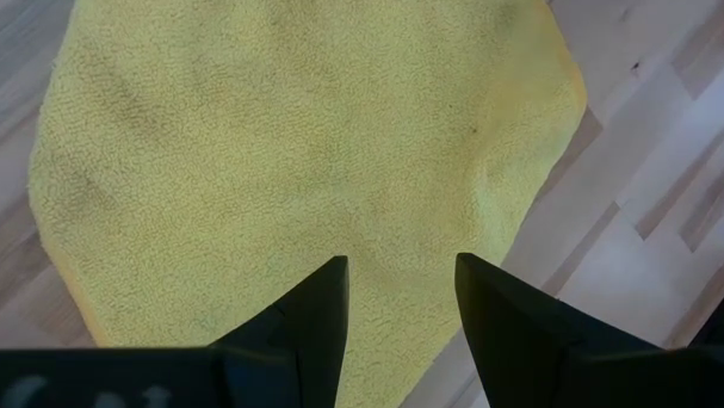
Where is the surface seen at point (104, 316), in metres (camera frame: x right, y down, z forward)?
(-0.123, 0.054, 0.184)

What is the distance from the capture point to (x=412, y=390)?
236 millimetres

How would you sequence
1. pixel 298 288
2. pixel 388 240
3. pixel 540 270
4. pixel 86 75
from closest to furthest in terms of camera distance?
1. pixel 298 288
2. pixel 86 75
3. pixel 388 240
4. pixel 540 270

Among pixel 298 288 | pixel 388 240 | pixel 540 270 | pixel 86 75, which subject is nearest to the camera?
pixel 298 288

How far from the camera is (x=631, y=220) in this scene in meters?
0.272

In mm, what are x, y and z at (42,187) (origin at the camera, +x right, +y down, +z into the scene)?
(-143, -7, 172)

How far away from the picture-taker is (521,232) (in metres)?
0.248

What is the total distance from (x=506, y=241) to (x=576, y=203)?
60mm

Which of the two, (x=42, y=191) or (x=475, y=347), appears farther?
(x=42, y=191)

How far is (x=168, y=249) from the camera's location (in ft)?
0.617

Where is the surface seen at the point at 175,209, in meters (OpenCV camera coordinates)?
(-0.090, 0.003, 0.187)

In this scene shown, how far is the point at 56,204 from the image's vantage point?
0.573ft

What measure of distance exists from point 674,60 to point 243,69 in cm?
29.5

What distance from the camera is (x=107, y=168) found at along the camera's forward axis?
6.98 inches

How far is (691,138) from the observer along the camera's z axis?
0.922ft

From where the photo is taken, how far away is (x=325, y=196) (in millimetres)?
209

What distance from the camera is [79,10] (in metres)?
0.172

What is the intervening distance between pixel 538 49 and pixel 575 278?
154 mm

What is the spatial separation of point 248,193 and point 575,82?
0.215m

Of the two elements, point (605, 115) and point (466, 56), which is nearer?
point (466, 56)

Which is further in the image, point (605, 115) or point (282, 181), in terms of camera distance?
point (605, 115)

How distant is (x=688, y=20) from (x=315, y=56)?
27.3 cm
